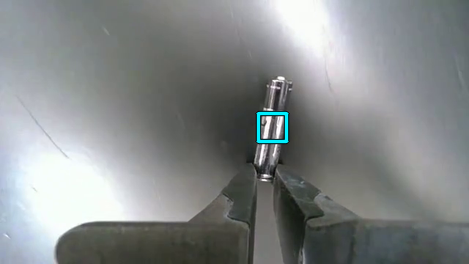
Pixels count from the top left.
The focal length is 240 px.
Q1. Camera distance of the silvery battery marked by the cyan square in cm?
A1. About 10.3 centimetres.

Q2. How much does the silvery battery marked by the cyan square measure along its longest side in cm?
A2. About 4.7 centimetres.

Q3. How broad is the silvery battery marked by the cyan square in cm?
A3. About 1.1 centimetres.

